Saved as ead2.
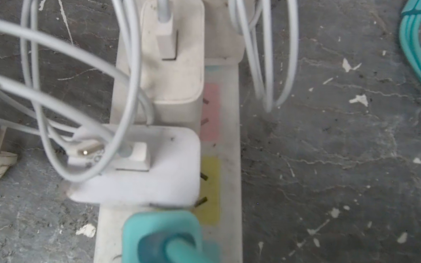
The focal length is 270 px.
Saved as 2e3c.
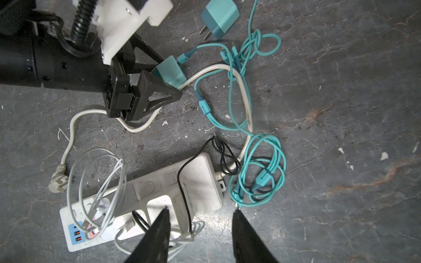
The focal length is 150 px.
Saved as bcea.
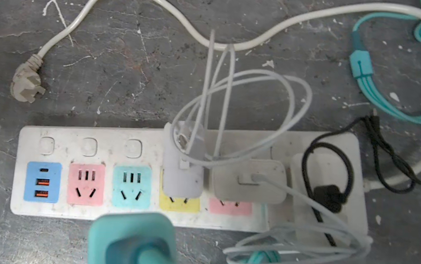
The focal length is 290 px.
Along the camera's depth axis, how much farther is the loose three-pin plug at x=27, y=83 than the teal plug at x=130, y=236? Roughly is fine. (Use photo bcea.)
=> 18cm
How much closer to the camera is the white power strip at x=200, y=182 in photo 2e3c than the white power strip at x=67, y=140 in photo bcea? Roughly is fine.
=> 3cm
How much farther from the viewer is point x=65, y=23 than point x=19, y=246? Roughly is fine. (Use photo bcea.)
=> 5cm
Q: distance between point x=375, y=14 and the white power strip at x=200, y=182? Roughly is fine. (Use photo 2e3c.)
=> 32cm
